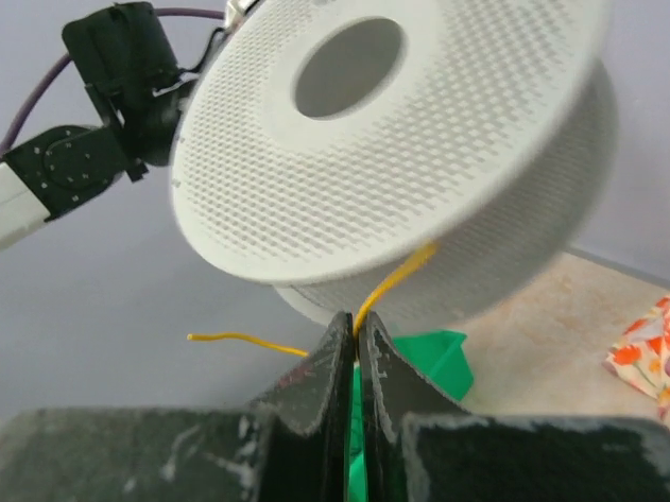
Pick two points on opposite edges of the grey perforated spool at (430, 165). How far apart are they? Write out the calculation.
Physical size ≈ 19.3 cm
Opposite edges: (173, 165), (607, 165)
Size in the image = 607 - 173 = 434 px
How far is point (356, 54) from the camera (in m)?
0.208
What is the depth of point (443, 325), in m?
0.195
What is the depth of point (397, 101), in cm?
16.6
